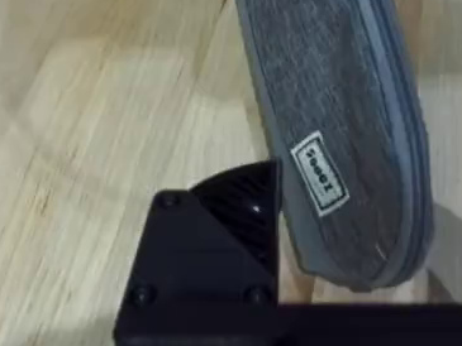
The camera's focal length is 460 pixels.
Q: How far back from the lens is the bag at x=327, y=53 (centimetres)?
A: Roughly 21.7 centimetres from the viewpoint.
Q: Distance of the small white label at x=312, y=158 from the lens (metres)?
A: Depth: 0.224 metres.
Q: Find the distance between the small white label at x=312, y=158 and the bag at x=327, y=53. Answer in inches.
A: About 2.0 inches, straight-line.
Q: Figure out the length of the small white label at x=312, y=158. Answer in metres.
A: About 0.038 metres.
